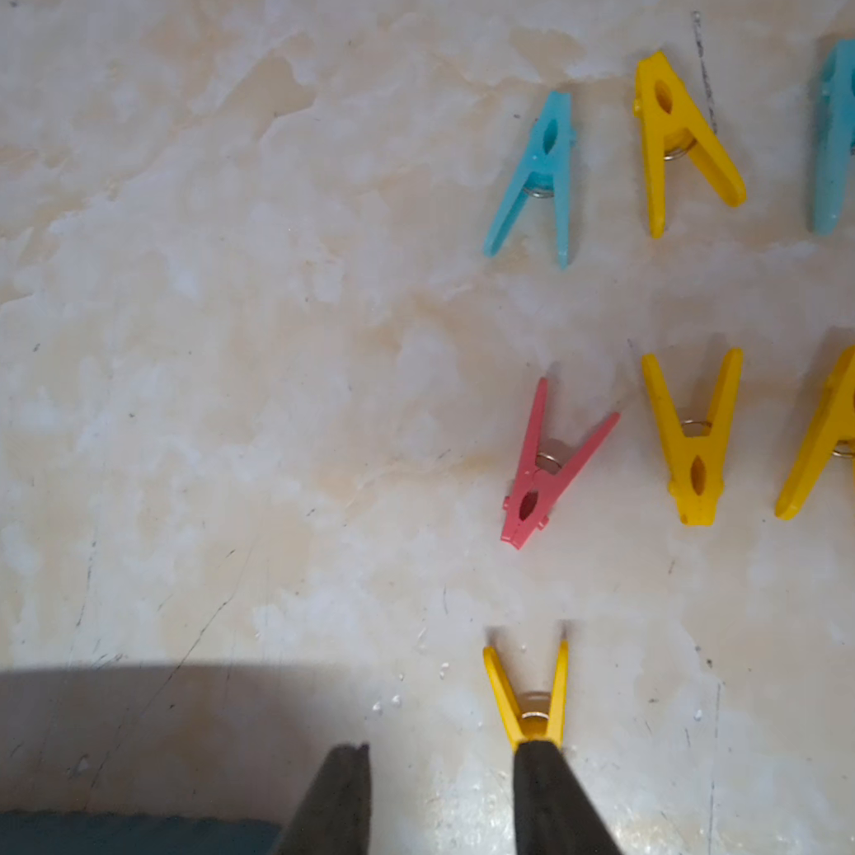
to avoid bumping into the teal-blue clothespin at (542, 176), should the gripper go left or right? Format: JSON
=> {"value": "left"}
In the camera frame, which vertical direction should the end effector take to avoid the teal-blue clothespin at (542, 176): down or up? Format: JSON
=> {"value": "down"}
